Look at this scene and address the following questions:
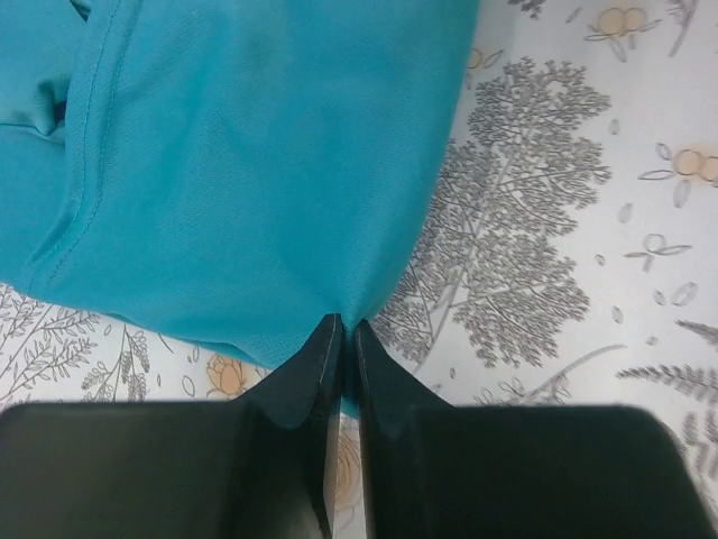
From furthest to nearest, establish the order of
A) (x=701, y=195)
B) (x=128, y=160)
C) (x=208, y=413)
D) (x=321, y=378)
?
(x=128, y=160) > (x=701, y=195) > (x=321, y=378) > (x=208, y=413)

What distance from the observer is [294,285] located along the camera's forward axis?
0.172 meters

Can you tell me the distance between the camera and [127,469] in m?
0.030

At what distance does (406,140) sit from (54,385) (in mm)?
204

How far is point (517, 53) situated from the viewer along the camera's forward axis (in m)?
0.173

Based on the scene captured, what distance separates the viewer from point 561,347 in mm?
166

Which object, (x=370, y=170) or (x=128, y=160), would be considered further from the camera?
(x=128, y=160)

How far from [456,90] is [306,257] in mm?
84

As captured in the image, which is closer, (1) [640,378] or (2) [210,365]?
(1) [640,378]

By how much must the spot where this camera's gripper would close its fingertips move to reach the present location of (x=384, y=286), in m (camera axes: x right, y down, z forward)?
(0.014, -0.013, 0.010)

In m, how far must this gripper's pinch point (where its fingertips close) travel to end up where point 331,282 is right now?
0.022

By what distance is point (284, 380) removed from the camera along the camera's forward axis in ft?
0.294

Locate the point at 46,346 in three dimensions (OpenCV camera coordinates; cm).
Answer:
(-15.1, 3.6, 21.7)

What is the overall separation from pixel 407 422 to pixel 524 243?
147 mm

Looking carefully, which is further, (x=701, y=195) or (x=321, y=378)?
(x=701, y=195)

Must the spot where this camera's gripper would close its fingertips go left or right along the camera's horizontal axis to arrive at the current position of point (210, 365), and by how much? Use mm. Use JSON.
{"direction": "left", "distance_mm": 61}

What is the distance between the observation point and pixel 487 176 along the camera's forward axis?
0.174 metres

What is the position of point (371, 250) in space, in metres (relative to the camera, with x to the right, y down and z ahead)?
(0.008, -0.008, 0.158)

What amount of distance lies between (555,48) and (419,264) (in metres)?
0.099

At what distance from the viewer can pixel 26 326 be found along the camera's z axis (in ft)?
0.720

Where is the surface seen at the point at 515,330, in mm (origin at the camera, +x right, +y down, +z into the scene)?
(64, 22, 170)

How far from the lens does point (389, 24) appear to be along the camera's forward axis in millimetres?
163

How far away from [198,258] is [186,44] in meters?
0.090

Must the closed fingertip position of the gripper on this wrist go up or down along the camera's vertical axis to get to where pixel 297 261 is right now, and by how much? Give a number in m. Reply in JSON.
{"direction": "up", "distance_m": 0.023}

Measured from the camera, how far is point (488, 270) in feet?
0.567

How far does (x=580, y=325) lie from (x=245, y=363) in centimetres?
13.8

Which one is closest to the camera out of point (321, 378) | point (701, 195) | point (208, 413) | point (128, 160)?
point (208, 413)
